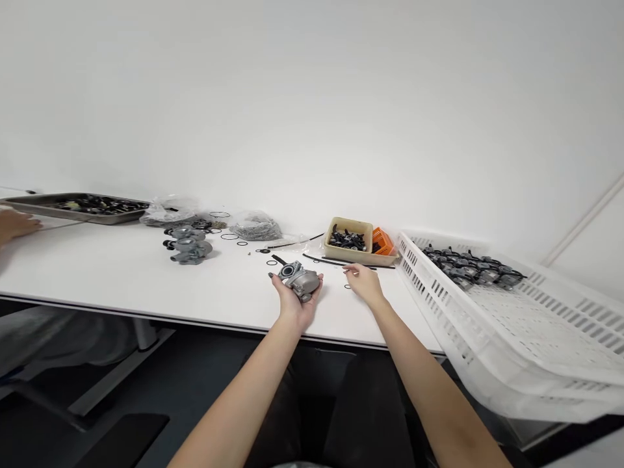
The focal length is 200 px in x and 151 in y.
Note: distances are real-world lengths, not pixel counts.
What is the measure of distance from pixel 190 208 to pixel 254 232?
25.0cm

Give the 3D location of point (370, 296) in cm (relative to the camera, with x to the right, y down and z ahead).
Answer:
(11.0, 15.4, 36.3)

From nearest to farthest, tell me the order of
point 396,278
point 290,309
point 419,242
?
point 290,309, point 396,278, point 419,242

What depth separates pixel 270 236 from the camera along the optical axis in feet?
2.446

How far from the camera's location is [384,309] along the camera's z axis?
34.1 centimetres

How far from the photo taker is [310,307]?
0.401 metres

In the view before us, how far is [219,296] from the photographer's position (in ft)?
1.627

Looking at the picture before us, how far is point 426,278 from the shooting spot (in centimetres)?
46.8

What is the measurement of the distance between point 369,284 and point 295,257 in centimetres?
33.6

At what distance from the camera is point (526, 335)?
1.292 feet

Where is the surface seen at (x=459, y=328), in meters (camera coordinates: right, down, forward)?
(0.263, 0.225, 0.324)

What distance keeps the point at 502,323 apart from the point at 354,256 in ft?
1.425

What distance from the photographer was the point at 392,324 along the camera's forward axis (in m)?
0.320

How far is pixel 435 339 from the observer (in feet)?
1.204

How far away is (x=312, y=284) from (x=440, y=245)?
24.38 inches

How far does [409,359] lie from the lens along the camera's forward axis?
27.6 centimetres

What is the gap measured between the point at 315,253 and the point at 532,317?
25.70 inches

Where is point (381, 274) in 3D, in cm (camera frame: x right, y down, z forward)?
(24.9, 19.1, 69.8)

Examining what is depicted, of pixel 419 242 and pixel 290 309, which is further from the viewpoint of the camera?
pixel 419 242

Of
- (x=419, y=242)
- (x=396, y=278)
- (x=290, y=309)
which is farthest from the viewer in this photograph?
(x=419, y=242)

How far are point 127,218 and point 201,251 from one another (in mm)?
370
